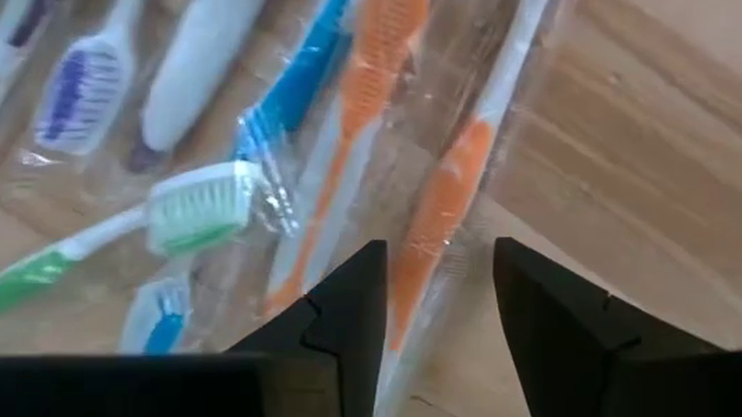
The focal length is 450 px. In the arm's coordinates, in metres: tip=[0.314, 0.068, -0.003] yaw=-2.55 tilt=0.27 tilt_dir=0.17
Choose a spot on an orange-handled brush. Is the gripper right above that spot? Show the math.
Orange-handled brush: at (441, 211)
Going straight down, the gripper lands at: (450, 246)
Gap right in the image ≈ -0.002 m
Gap up in the image ≈ 0.009 m
Image right, in the arm's axes = (cos(yaw), sin(yaw)) = (cos(-2.55), sin(-2.55)) = (-0.830, -0.558)
Image up, in the arm's axes = (-sin(yaw), cos(yaw)) = (0.558, -0.830)
Move = gap right × image right + gap up × image up = -0.002 × (-0.830, -0.558) + 0.009 × (0.558, -0.830) = (0.007, -0.006) m
Target = tip + move = (0.314, 0.068) + (0.007, -0.006) = (0.321, 0.062) m
Length of the move = √(0.007² + (-0.006)²) = 0.009 m
Lined up (within 0.02 m)? 0.009 < 0.02, so yes
